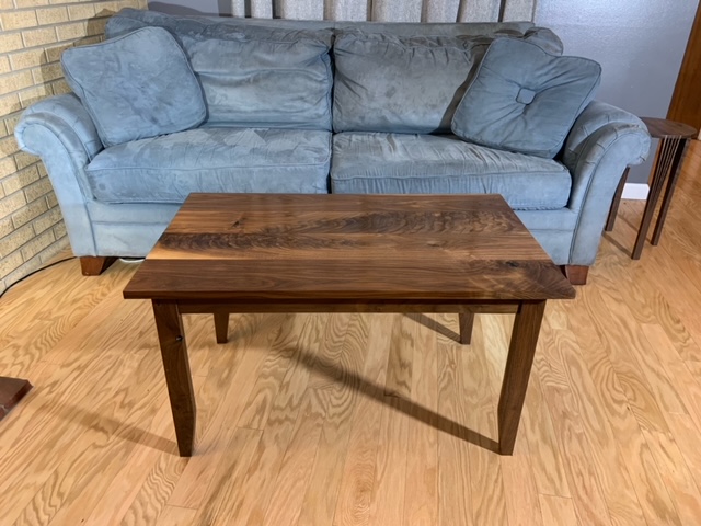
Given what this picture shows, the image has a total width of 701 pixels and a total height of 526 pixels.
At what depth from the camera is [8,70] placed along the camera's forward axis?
2.05 m

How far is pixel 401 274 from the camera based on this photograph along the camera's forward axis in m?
1.23

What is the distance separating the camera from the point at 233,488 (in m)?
1.32

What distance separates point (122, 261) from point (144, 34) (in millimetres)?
978

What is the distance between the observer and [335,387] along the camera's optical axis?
65.0 inches

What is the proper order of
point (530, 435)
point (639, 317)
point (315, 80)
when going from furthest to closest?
point (315, 80) → point (639, 317) → point (530, 435)

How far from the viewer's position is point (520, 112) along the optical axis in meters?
2.22

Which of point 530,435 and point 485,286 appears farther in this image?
point 530,435

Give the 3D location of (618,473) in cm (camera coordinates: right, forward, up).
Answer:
(69, 138, -55)

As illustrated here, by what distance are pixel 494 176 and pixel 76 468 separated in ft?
5.48

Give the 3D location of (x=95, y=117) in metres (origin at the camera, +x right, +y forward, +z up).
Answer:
(-1.01, 2.11, 0.58)

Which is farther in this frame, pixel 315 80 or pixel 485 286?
pixel 315 80

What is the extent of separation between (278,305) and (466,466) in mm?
664

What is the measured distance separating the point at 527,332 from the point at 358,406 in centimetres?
58

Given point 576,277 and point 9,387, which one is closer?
point 9,387

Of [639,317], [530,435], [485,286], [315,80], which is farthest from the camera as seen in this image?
[315,80]

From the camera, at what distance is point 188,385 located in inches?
51.1

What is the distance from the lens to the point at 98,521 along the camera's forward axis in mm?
1236

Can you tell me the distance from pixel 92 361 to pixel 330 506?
963 mm

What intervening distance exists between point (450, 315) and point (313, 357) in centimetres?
58

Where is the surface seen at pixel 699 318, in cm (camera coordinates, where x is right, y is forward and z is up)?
(133, 203, -21)

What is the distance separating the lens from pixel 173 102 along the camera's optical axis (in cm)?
229

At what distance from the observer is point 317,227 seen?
1465 mm
